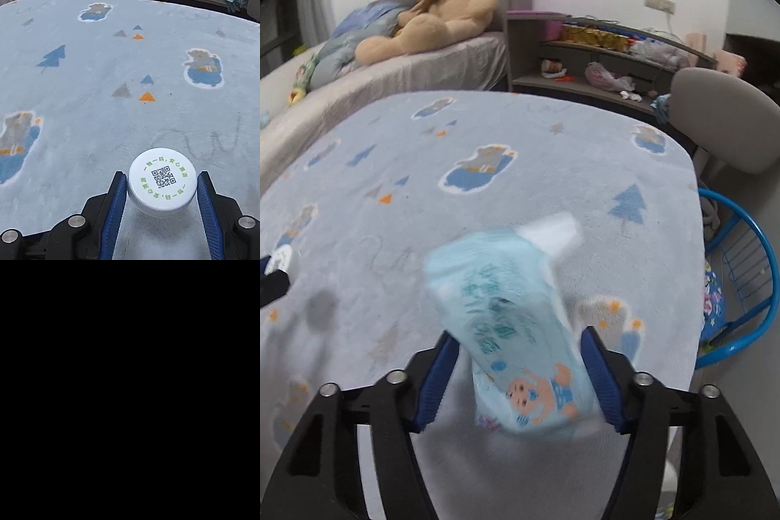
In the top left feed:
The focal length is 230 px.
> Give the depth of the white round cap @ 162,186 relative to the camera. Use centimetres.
11.5
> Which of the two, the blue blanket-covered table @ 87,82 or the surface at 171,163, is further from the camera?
blue blanket-covered table @ 87,82
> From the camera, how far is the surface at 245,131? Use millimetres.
210
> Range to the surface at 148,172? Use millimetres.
120
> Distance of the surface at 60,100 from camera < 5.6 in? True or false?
False
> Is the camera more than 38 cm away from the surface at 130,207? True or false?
False
